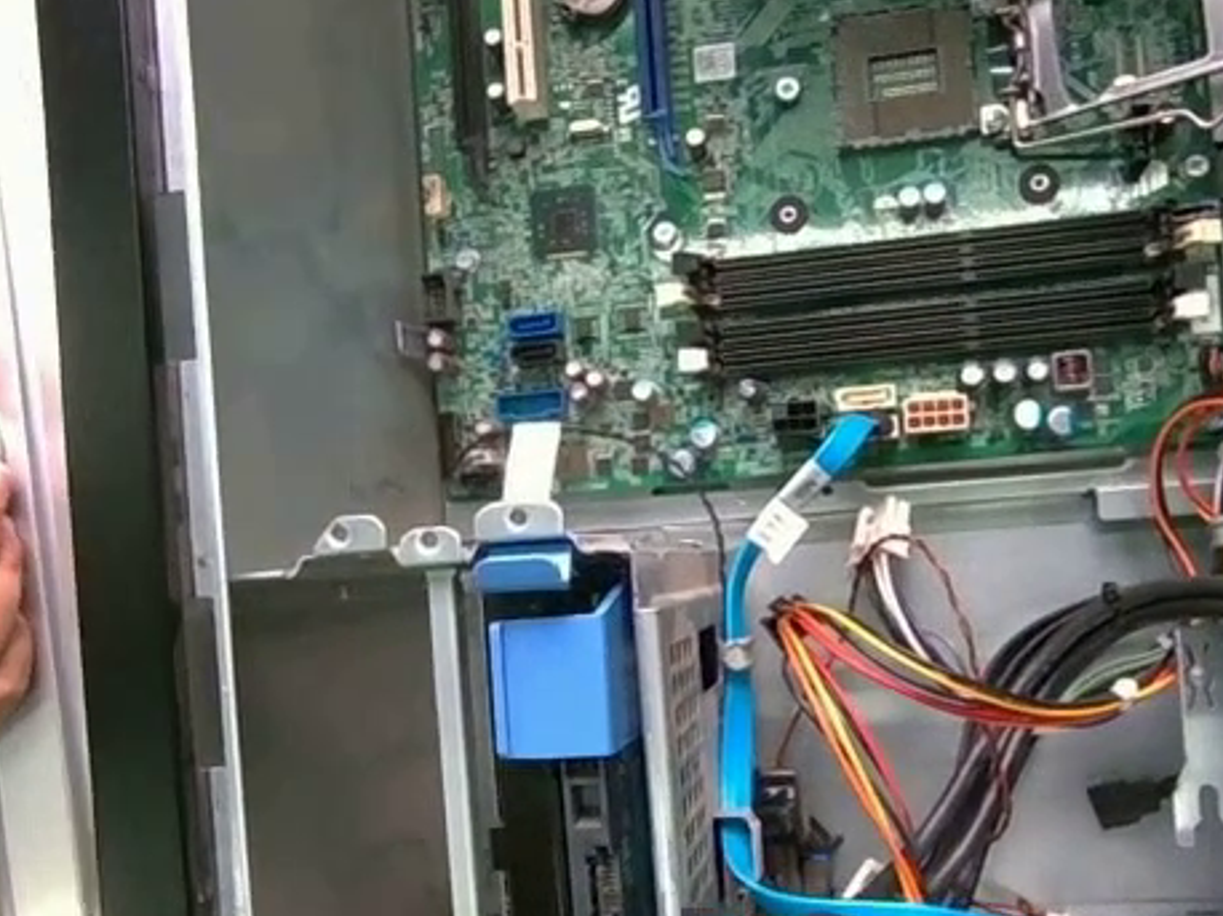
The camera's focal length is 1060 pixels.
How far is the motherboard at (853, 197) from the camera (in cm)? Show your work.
Actual size ≈ 24.3 cm
Opposite edges: (423, 197), (1218, 197)
Size in pixels = 1218 − 423 = 795 px
Distance from the camera = focal length × actual size / size in pixels = 1060 × 24.3 / 795 = 32.4 cm
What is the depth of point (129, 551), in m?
0.192
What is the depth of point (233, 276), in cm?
25.0
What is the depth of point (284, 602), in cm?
25.6
